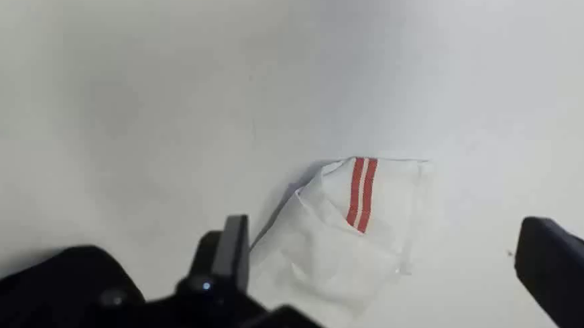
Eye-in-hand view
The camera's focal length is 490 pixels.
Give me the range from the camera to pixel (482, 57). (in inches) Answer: About 19.6 in.
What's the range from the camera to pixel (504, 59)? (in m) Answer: About 0.502 m.
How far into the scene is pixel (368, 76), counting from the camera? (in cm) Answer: About 48.1 cm.
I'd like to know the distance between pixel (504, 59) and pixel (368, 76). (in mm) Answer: About 144 mm.
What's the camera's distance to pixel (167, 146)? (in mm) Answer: About 469 mm.
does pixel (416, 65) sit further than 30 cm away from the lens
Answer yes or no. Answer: Yes.
